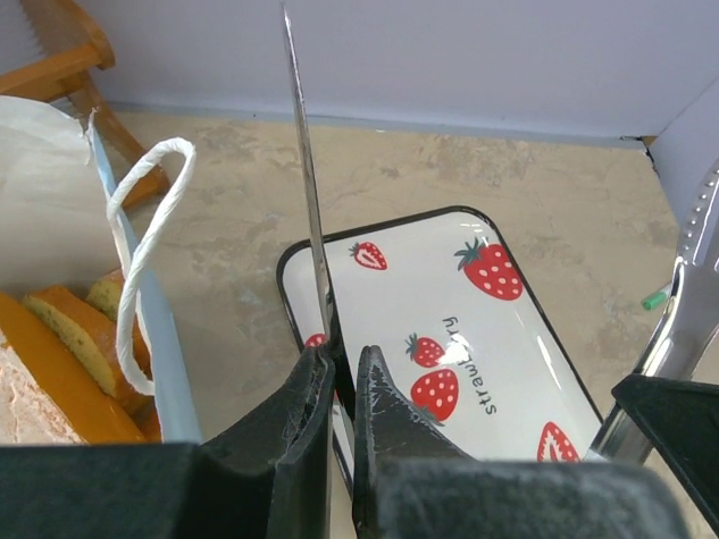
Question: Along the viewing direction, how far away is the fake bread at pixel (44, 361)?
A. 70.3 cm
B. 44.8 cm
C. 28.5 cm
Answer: C

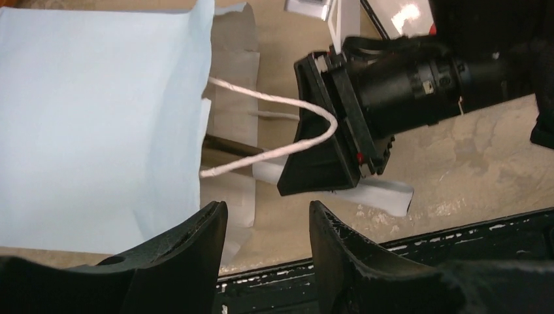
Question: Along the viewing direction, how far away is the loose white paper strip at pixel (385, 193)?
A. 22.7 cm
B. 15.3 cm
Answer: A

